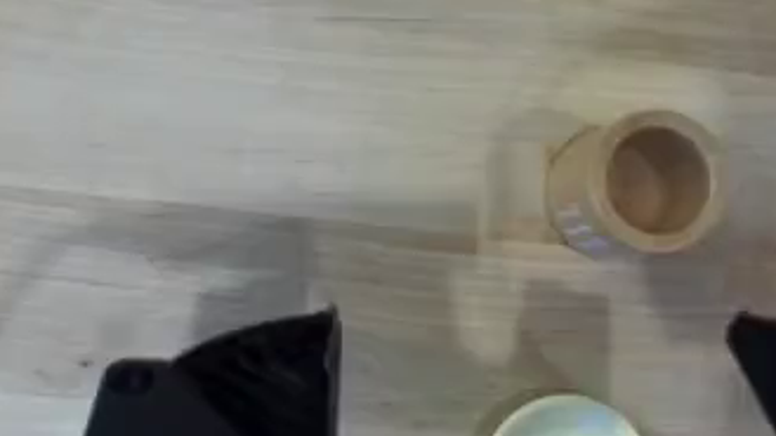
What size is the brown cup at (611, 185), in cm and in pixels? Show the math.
Real size: about 6.9 cm
Edge pixels: (548, 191), (718, 177)
Size in pixels = sqrt((718 - 548)^2 + (191 - 177)^2) = 171 px
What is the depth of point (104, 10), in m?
0.39
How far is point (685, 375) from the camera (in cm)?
40.3
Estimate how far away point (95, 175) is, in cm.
38.3
